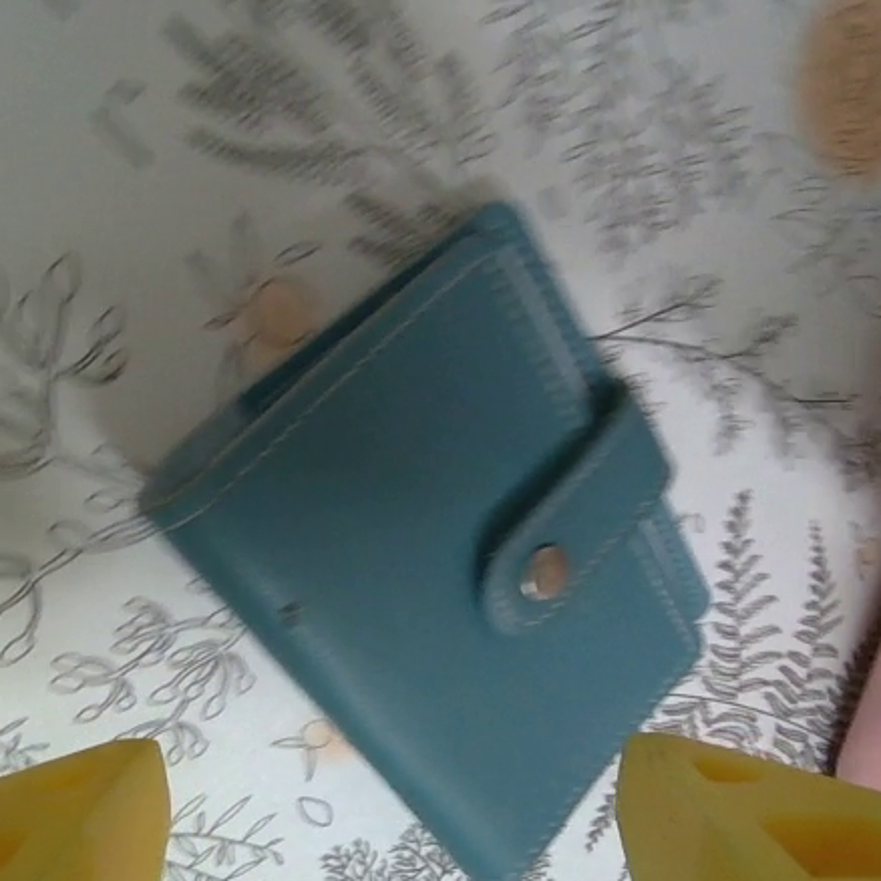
Let me know the depth of the wallet. Answer in millimeters.
It's about 127mm away.
Work out how much the end effector should move sideways and vertically to point at the wallet. Answer in millimeters.
I'd say 7mm right and 2mm up.
